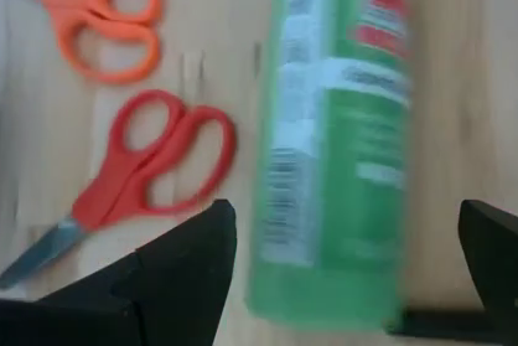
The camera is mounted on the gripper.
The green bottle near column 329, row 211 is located 0.3 inches from the end effector's fingertips.
